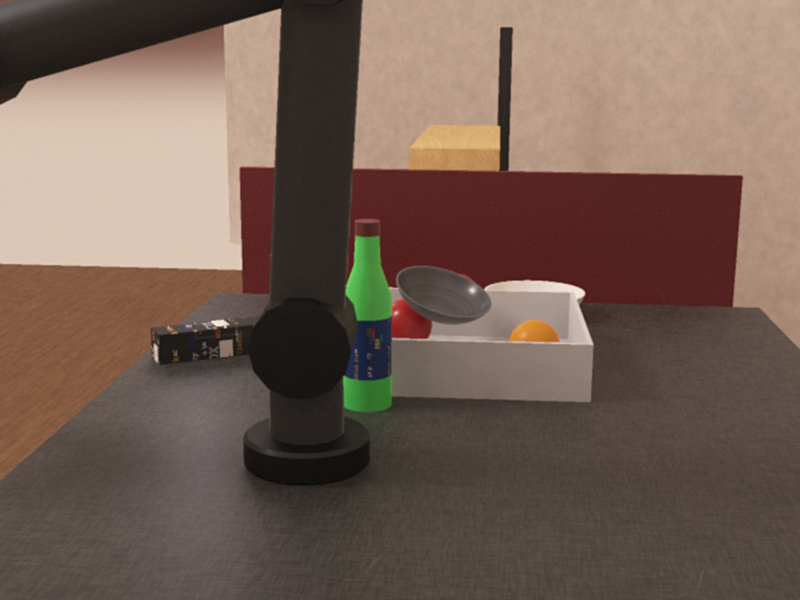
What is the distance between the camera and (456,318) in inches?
59.67

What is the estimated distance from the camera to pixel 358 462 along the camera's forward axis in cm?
114.6

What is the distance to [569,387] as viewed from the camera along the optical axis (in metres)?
1.389

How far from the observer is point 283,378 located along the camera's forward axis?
3.628 feet

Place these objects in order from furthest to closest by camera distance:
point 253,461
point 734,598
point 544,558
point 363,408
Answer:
point 363,408 > point 253,461 > point 544,558 > point 734,598

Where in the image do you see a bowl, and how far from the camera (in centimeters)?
(442, 295), 162.1 centimeters

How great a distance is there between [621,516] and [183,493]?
0.431 meters

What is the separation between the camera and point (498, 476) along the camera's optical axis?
1.151m

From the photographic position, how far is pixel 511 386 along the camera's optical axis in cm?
139.4

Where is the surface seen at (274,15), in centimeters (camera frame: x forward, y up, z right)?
(658.3, 169.7, -74.9)

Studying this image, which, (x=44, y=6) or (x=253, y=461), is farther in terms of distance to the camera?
(x=253, y=461)

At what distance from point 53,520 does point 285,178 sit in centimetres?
39.3

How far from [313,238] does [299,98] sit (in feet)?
0.448

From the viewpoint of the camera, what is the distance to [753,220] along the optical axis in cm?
477.8

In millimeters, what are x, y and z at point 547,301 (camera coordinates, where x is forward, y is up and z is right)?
(1665, -2, 223)

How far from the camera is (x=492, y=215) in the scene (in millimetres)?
2166

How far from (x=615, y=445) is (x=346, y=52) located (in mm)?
530

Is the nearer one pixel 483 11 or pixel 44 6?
pixel 44 6
